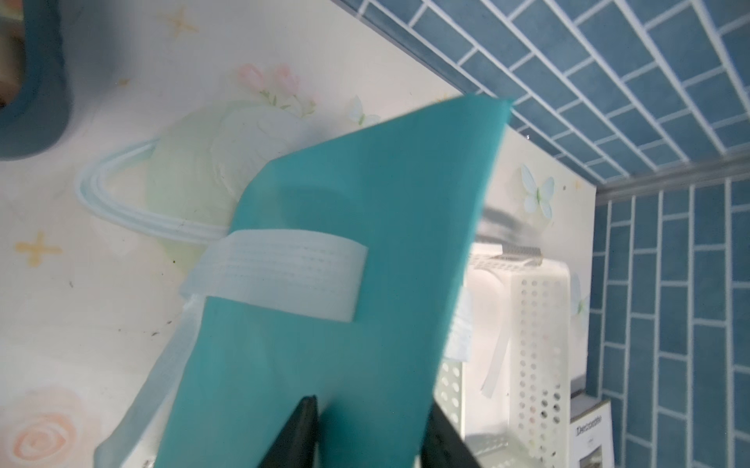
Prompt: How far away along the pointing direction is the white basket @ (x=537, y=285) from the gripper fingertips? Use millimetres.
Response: 264 millimetres.

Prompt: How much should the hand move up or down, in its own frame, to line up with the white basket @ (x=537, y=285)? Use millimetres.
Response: Down: 131 millimetres.

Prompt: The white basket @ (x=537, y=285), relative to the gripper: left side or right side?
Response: Right.

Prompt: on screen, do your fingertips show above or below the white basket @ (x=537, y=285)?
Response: Below.

